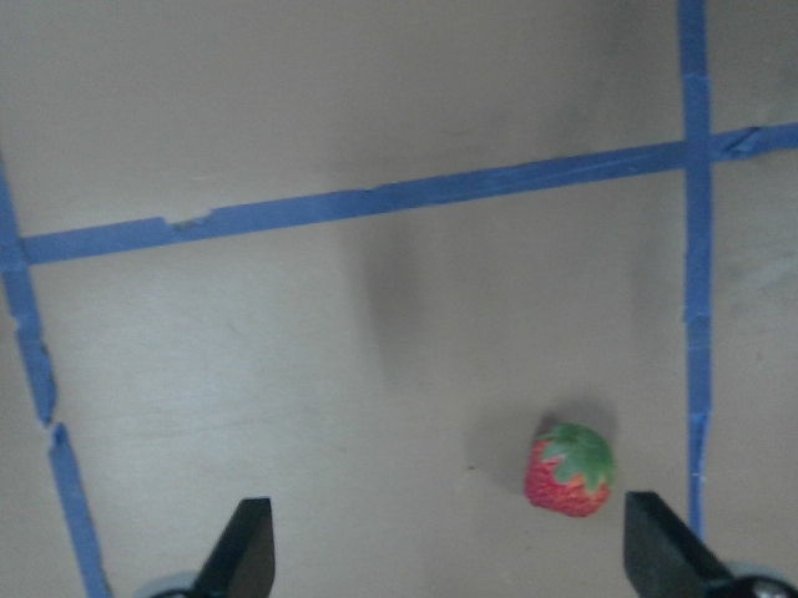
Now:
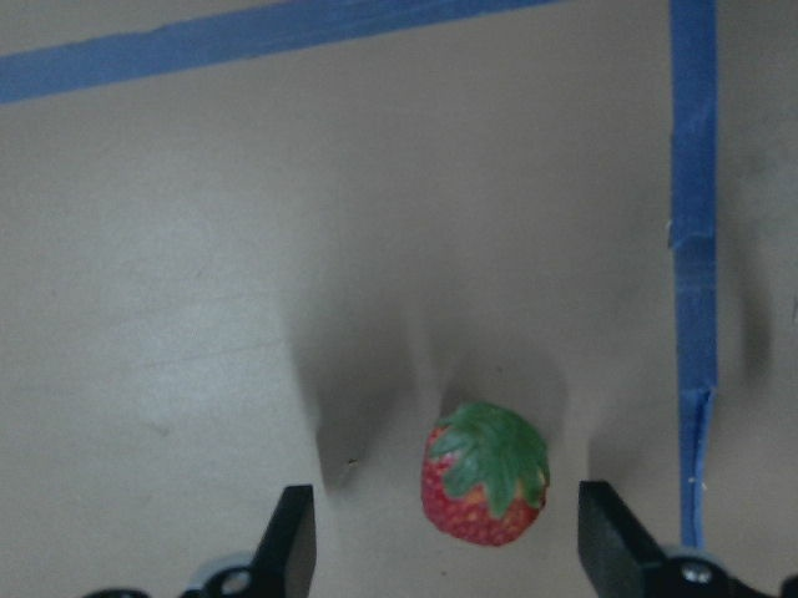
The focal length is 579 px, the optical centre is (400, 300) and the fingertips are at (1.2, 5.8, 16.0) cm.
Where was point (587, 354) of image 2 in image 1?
[630, 391]
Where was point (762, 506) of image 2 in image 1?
[740, 491]
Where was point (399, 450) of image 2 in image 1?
[505, 458]
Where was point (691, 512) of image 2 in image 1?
[694, 496]
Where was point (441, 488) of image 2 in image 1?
[550, 478]
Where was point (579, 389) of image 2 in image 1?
[624, 414]
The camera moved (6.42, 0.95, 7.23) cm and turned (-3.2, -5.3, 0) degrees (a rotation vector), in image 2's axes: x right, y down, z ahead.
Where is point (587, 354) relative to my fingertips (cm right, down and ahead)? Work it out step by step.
Match in image 1: (630, 391)
Lens distortion: small
Without the rotation = (630, 391) rotated by (3.2, 5.3, 0) degrees = (693, 361)
Parallax in x = 693 - 587 = 106 px
Pixels from centre = 693 - 400 = 293 px
Depth = (focal length * move right - pixels from centre * move ahead) / parallax = (579 * 6.42 - 293 * 7.23) / 106 = (3717.18 - 2118.39) / 106 = 1598.79 / 106 = 15.1 cm
Right of the camera = (x - centre x) * depth / focal length = (587 - 400) * 15.1 / 579 = 4.9 cm
Down from the camera = (y - centre y) * depth / focal length = (354 - 300) * 15.1 / 579 = 1.4 cm
From the fingertips = (right, down, depth) - fingertips = (4.9, 1.4, 15.1) - (1.2, 5.8, 16.0) = (3.7, -4.4, -0.9) cm
Would closing now pinch that exact spot? no
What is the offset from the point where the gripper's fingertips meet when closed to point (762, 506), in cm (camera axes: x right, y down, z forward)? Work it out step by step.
Match in image 1: (740, 491)
Lens distortion: small
Without the rotation = (740, 491) rotated by (3.2, 5.3, 0) degrees = (810, 466)
Parallax in x = 810 - 762 = 48 px
Pixels from centre = 810 - 400 = 410 px
Depth = (focal length * move right - pixels from centre * move ahead) / parallax = (579 * 6.42 - 410 * 7.23) / 48 = (3717.18 - 2964.3) / 48 = 752.88 / 48 = 15.7 cm
Right of the camera = (x - centre x) * depth / focal length = (762 - 400) * 15.7 / 579 = 9.8 cm
Down from the camera = (y - centre y) * depth / focal length = (506 - 300) * 15.7 / 579 = 5.6 cm
From the fingertips = (right, down, depth) - fingertips = (9.8, 5.6, 15.7) - (1.2, 5.8, 16.0) = (8.6, -0.2, -0.3) cm
Would closing now pinch that exact spot? no
